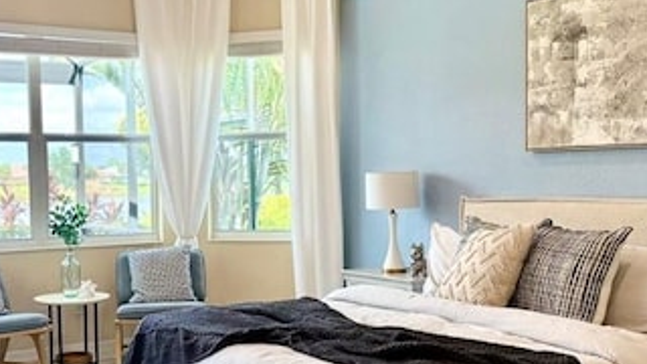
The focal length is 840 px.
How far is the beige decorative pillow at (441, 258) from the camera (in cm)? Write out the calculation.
Edges: (449, 226), (427, 293)
Actual size ~ 38.8 cm
Size in pixels = sqrt((449 - 427)**2 + (293 - 226)**2) = 71 px
Depth = focal length * actual size / size in pixels = 840 * 38.8 / 71 = 459.0 cm
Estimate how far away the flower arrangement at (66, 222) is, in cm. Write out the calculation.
Edges: (67, 197), (67, 247)
Actual size ~ 35.0 cm
Size in pixels = 247 - 197 = 50 px
Depth = focal length * actual size / size in pixels = 840 * 35.0 / 50 = 588.0 cm
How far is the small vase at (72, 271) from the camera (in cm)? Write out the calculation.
Edges: (68, 245), (72, 297)
Actual size ~ 35.2 cm
Size in pixels = sqrt((72 - 68)**2 + (297 - 245)**2) = 52 px
Depth = focal length * actual size / size in pixels = 840 * 35.2 / 52 = 568.6 cm
